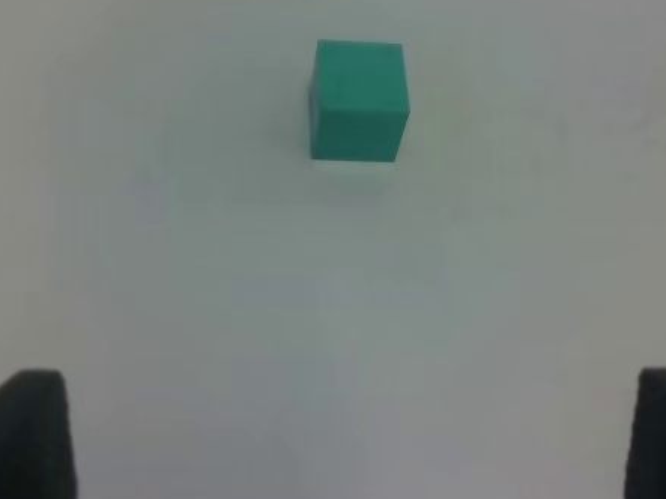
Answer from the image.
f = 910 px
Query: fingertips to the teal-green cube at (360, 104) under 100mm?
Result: No.
